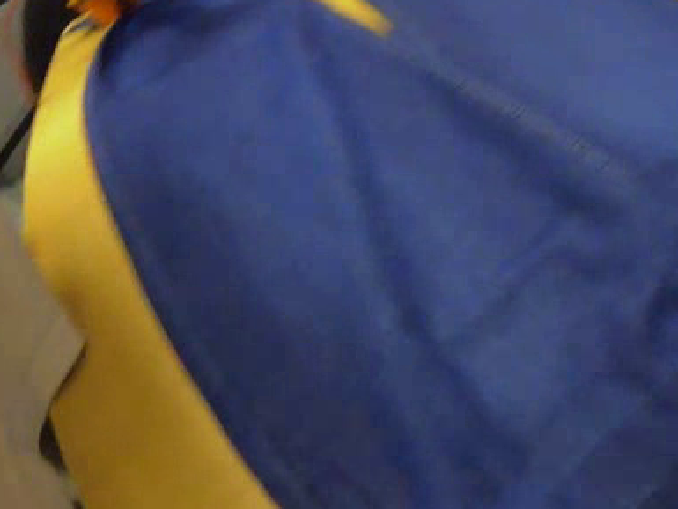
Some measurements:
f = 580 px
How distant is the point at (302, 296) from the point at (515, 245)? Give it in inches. approx. 3.8 inches
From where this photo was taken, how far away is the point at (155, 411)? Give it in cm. approx. 24.5 centimetres
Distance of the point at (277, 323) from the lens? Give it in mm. approx. 245 millimetres
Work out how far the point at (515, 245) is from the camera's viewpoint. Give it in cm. approx. 23.9 centimetres
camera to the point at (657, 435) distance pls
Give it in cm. approx. 17.2 centimetres
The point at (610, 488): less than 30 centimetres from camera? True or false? true
